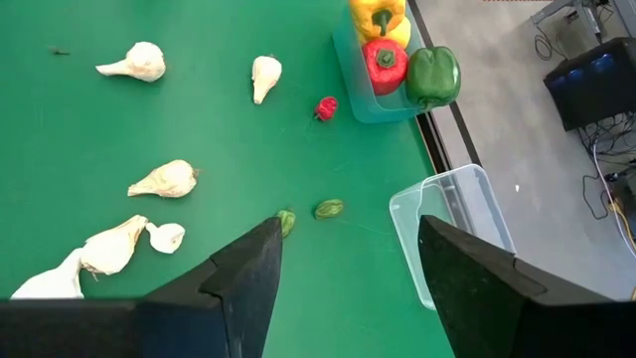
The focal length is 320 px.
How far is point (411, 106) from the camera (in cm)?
48.2
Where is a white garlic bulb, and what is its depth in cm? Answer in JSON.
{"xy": [169, 182], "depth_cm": 34.2}
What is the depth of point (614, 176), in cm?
241.9
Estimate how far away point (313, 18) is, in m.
0.530
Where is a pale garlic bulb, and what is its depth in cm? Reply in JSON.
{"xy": [166, 235], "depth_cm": 33.6}
